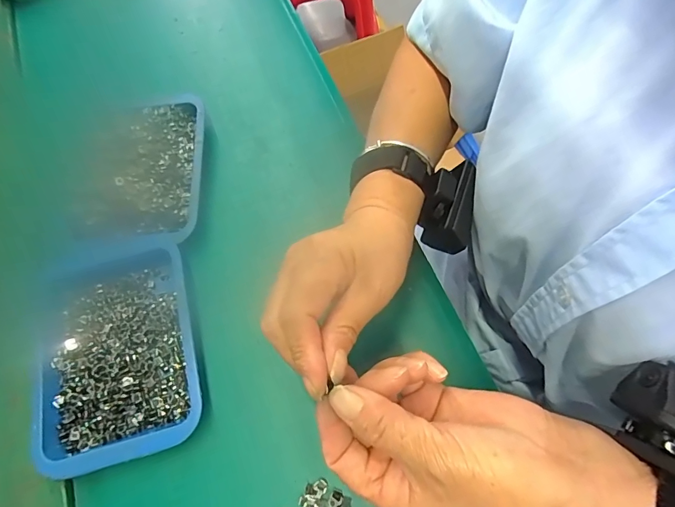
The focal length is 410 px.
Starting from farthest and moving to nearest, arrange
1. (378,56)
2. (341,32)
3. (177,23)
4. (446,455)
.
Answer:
(341,32) > (378,56) > (177,23) > (446,455)

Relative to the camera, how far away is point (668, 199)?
0.172m

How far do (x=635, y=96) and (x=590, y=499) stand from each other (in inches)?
7.06

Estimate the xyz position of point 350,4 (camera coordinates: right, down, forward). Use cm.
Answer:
(4.7, -90.3, 149.8)

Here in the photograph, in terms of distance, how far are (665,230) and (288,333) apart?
177 millimetres

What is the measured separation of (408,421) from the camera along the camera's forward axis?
0.192 metres

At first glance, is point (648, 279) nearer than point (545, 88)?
Yes

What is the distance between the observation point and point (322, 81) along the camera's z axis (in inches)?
17.36

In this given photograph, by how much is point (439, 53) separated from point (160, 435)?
1.093 feet

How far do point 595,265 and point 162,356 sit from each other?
293 millimetres

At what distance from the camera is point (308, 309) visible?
205 mm

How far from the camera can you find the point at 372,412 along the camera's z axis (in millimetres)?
197

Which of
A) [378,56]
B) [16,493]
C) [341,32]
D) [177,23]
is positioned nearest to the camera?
[16,493]

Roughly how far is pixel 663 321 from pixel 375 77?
1011 millimetres

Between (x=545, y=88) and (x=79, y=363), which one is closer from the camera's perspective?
(x=545, y=88)

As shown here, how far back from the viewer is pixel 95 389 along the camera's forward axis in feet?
0.991

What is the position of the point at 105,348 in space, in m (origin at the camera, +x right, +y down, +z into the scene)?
(-0.177, 0.072, 0.314)

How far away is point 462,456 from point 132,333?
10.05 inches

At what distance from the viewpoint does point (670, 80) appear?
0.170 m

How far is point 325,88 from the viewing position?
0.438m

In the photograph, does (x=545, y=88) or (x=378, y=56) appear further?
(x=378, y=56)

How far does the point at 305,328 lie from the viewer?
8.04 inches

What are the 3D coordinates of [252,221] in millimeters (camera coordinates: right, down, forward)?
(-75, -28, 359)
